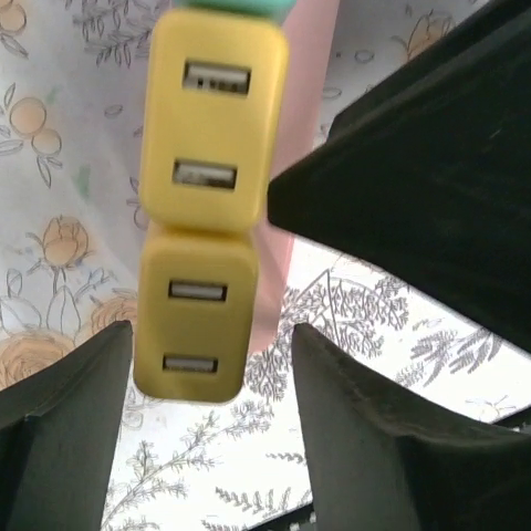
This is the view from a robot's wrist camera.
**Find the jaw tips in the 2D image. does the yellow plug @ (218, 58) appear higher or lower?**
Higher

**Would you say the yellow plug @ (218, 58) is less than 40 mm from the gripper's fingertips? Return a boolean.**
False

